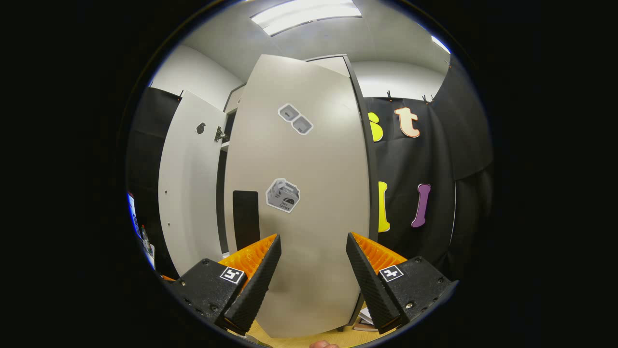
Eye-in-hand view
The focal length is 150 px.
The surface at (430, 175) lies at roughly 61 cm from the camera.
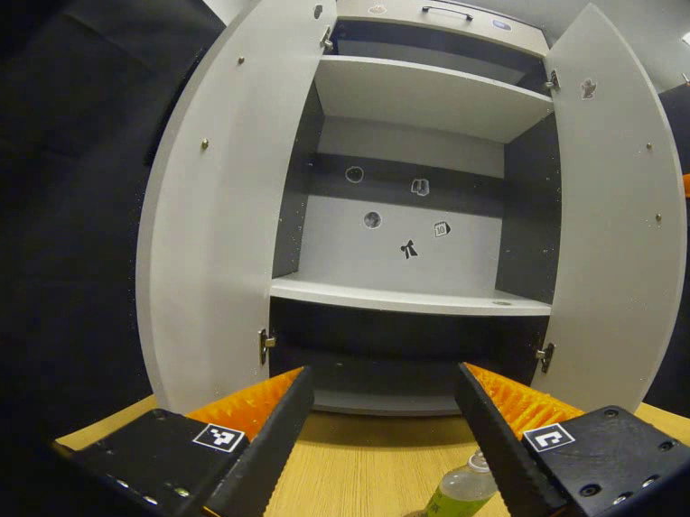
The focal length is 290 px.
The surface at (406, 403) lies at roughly 44 cm from the camera.
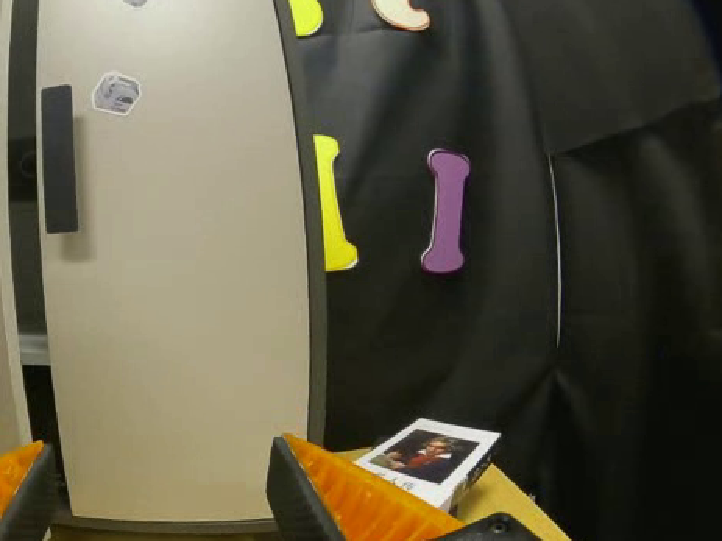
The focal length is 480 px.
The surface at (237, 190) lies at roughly 37 cm from the camera.
